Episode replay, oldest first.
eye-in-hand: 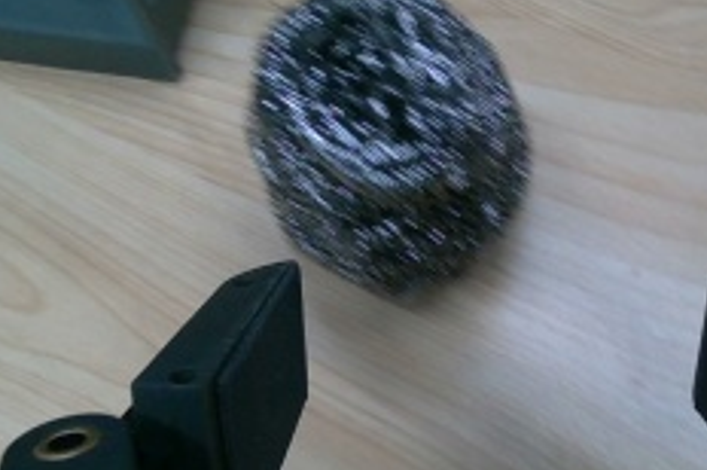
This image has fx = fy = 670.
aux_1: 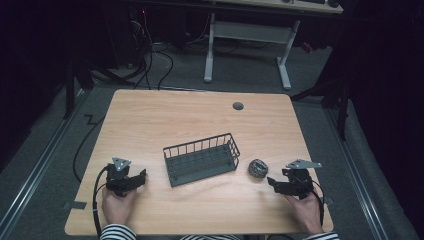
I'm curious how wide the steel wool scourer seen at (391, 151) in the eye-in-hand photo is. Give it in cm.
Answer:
about 6.2 cm
